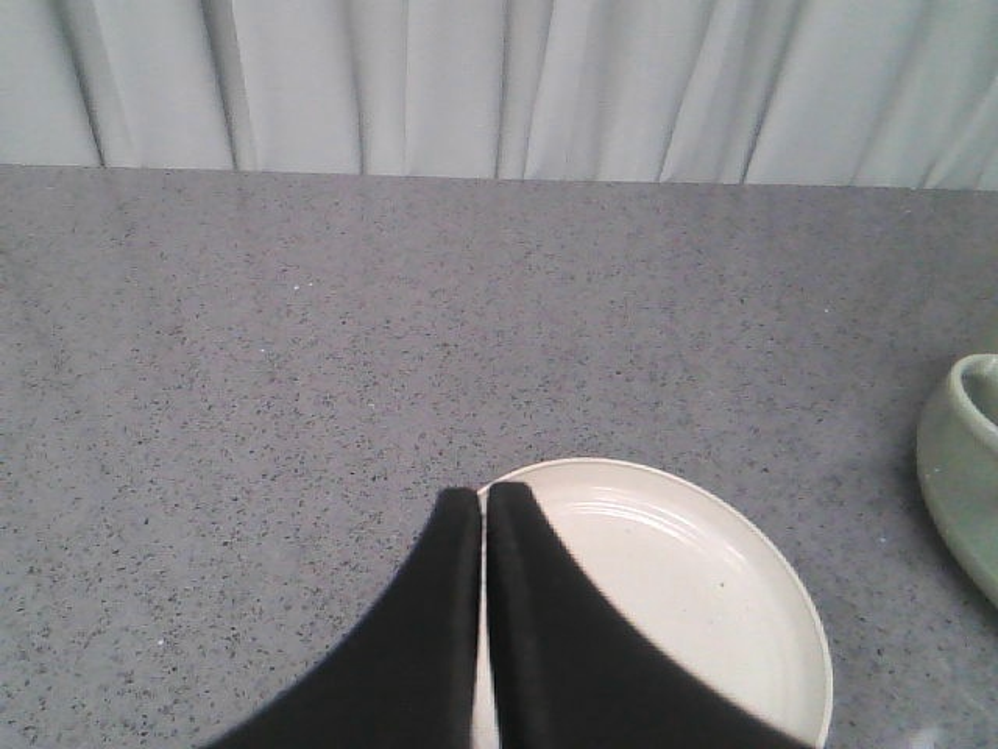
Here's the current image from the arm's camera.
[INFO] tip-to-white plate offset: right: 11.5 cm, down: 19.7 cm and forward: 23.3 cm
